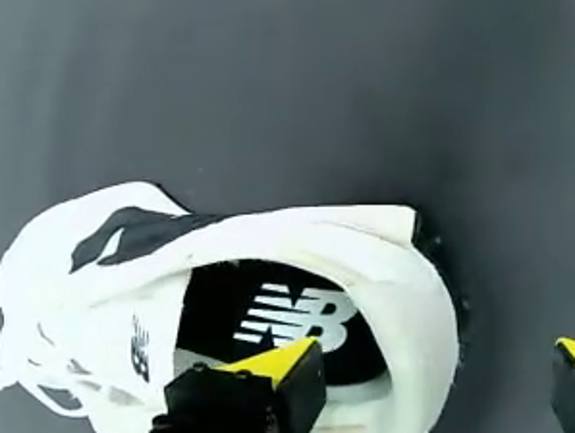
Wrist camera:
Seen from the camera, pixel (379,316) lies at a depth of 11 centimetres.
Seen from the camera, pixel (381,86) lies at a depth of 20 centimetres.
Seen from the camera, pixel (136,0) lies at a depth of 24 centimetres.
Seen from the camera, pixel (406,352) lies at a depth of 10 centimetres.
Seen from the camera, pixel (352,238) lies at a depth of 13 centimetres.
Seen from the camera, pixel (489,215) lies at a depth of 19 centimetres.
